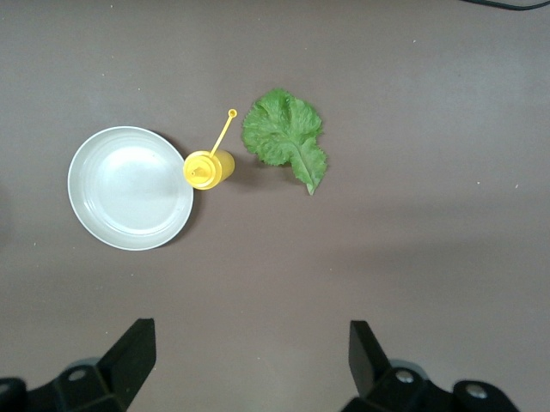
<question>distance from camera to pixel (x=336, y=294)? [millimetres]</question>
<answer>582 millimetres.</answer>
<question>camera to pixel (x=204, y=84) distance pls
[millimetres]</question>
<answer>519 millimetres.</answer>
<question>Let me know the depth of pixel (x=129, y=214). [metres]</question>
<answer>0.548 metres.</answer>
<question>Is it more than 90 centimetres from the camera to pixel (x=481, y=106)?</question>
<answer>No.</answer>
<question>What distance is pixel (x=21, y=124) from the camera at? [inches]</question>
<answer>20.8 inches.</answer>
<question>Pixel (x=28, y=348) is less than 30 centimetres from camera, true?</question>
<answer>No.</answer>
